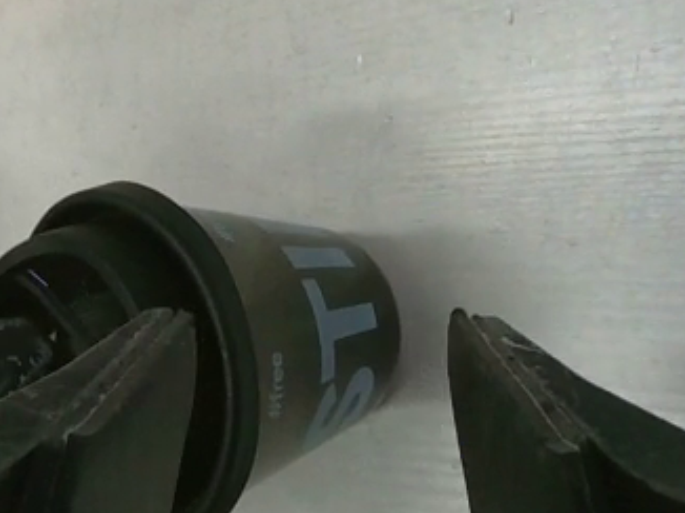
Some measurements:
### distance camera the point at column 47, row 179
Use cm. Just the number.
37.2

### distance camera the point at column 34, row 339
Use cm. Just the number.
20.1

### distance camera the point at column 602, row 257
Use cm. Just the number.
22.9

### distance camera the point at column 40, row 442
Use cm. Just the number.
8.4

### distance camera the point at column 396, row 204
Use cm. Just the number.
26.7

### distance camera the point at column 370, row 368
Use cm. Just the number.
24.5

